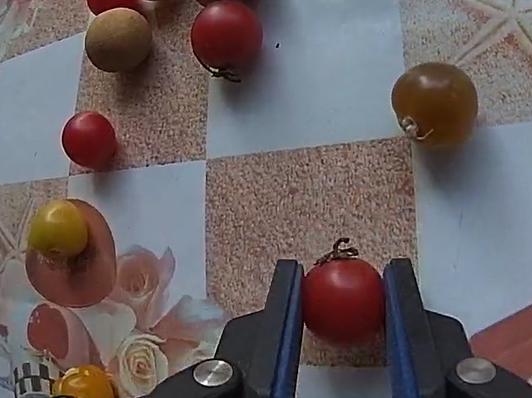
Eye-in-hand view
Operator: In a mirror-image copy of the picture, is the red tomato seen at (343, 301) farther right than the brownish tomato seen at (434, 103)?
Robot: yes
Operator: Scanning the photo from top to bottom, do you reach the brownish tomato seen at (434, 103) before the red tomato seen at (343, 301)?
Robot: yes
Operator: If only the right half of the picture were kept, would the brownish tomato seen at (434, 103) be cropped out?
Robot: no
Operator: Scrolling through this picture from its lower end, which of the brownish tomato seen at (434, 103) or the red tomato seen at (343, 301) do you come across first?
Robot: the red tomato
